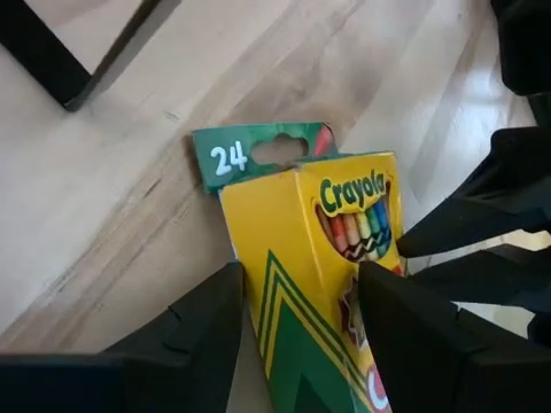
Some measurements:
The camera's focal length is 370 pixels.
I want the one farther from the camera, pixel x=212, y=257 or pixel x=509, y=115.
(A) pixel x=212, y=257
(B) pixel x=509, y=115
(B)

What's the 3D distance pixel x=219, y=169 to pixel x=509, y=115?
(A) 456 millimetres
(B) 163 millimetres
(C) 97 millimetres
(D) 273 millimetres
(D)

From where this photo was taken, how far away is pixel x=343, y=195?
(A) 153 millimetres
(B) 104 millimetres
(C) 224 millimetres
(B)

